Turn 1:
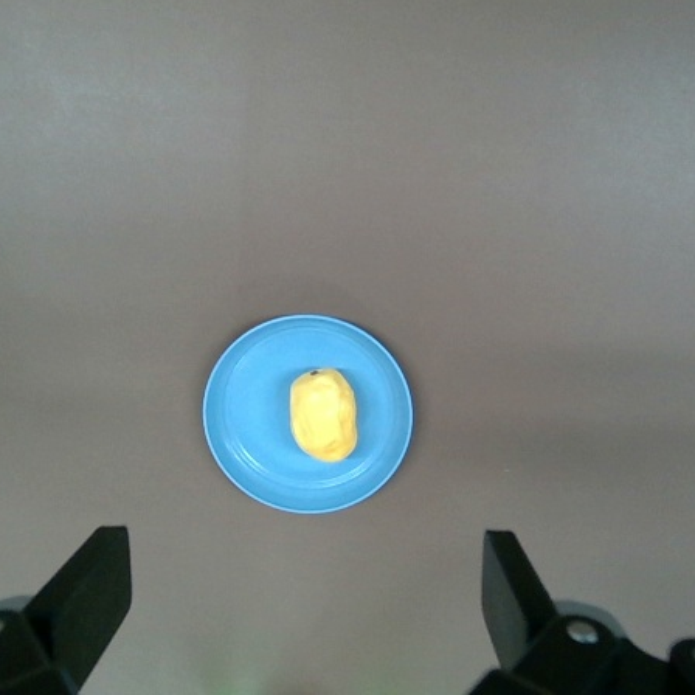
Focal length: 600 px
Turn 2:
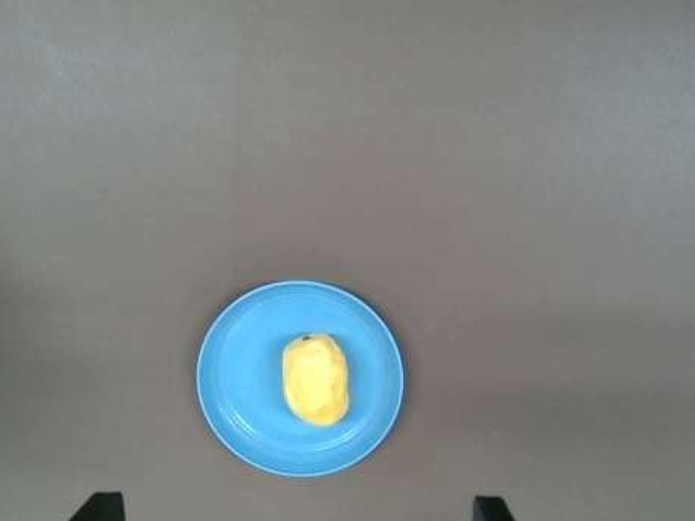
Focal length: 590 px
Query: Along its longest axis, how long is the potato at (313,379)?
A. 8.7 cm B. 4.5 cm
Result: A
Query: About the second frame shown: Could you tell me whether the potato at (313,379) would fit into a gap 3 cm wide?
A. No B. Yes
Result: A
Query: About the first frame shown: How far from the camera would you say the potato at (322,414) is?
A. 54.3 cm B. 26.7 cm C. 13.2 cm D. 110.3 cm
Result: A
